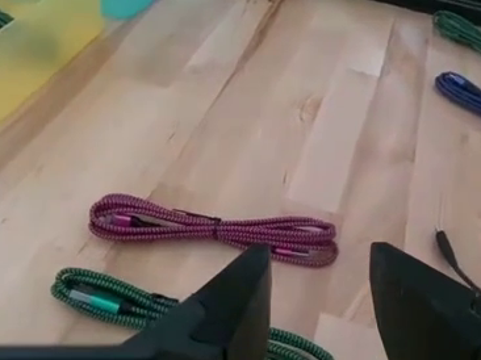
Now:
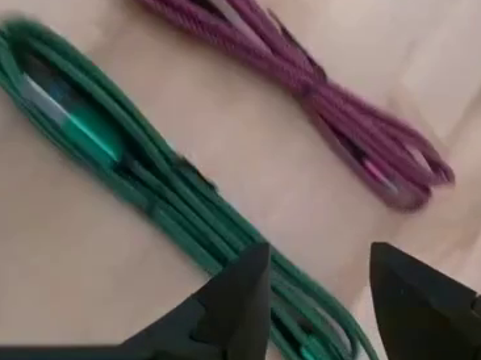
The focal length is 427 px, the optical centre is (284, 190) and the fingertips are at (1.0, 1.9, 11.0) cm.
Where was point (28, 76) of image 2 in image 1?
[73, 290]
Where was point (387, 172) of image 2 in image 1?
[293, 248]
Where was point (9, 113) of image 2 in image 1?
[72, 313]
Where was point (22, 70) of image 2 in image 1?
[70, 288]
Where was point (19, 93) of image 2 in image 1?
[70, 299]
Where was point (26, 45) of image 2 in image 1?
[72, 279]
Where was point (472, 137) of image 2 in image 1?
[360, 198]
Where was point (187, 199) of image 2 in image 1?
[163, 312]
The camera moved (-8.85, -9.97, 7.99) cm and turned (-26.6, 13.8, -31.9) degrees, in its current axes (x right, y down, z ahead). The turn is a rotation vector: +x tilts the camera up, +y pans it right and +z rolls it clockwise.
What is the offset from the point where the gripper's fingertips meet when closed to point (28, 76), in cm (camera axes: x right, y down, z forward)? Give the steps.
Same point in image 1: (73, 290)
Lens distortion: small
Corrected for the turn = (73, 290) rotated by (26.6, -13.8, 31.9) degrees = (-61, -99)
Disparity in y = -99 - 76 = -175 px
Pixels from centre = -99 - 190 = -289 px
Depth = (focal length × move down - pixels from centre × move ahead) / disparity = (427 × (-9.97) - (-289) × 7.99) / (-175) = (-4257.19 - (-2309.11)) / (-175) = -1948.08 / (-175) = 11.1 cm
Right of the camera = (x - centre x) × depth / focal length = (28 - 284) × 11.1 / 427 = -6.7 cm
Down from the camera = (y - centre y) × depth / focal length = (76 - 190) × 11.1 / 427 = -3.0 cm
From the fingertips = (right, down, depth) - fingertips = (-6.7, -3.0, 11.1) - (1.0, 1.9, 11.0) = (-7.7, -4.9, 0.1) cm
If I closed now, would that point be between the fingertips? no
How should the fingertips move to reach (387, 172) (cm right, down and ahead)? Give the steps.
Same point in image 1: (293, 248)
Lens distortion: small
Corrected for the turn = (293, 248) rotated by (26.6, -13.8, 31.9) degrees = (213, 18)
Disparity in x = 213 - 387 = -174 px
Pixels from centre = 213 - 284 = -71 px
Depth = (focal length × move right - pixels from centre × move ahead) / disparity = (427 × (-8.85) - (-71) × 7.99) / (-174) = (-3778.95 - (-567.29)) / (-174) = -3211.66 / (-174) = 18.5 cm
Right of the camera = (x - centre x) × depth / focal length = (387 - 284) × 18.5 / 427 = 4.5 cm
Down from the camera = (y - centre y) × depth / focal length = (172 - 190) × 18.5 / 427 = -0.8 cm
From the fingertips = (right, down, depth) - fingertips = (4.5, -0.8, 18.5) - (1.0, 1.9, 11.0) = (3.5, -2.7, 7.5) cm
If I closed now, would that point be between the fingertips? no
